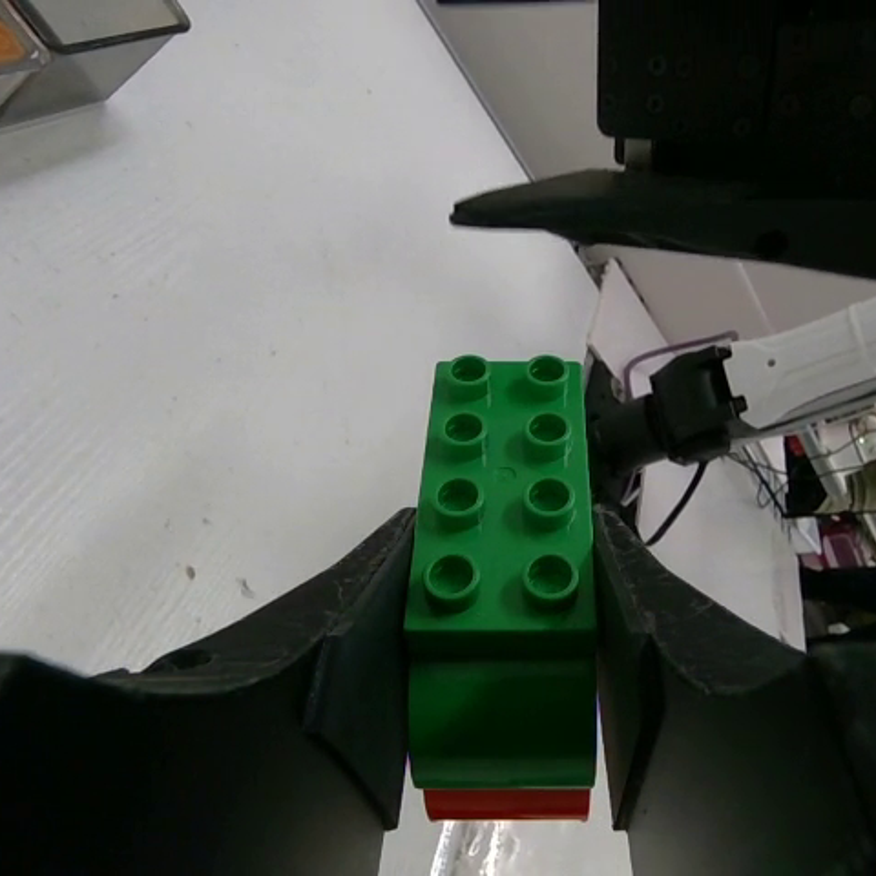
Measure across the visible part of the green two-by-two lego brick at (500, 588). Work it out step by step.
Real size ≈ 8.2 cm
Edges: (500, 364), (500, 787)
Size in the image = 787 - 364 = 423 px
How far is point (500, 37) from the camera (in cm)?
72.5
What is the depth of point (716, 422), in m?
0.576
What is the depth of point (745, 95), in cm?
19.0
